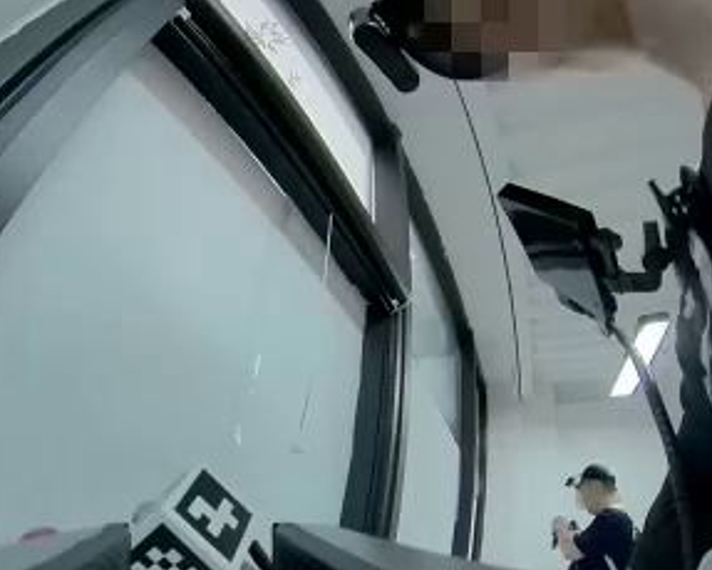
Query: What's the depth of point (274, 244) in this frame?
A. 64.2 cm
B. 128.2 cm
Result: A. 64.2 cm
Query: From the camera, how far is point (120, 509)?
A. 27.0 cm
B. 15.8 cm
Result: A. 27.0 cm
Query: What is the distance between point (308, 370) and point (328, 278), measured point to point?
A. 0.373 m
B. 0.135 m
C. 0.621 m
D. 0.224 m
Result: D. 0.224 m
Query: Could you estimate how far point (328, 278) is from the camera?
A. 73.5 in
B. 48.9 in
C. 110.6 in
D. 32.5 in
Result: D. 32.5 in
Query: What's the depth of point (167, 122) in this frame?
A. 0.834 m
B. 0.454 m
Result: B. 0.454 m
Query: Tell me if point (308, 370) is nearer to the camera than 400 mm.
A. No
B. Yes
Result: A. No
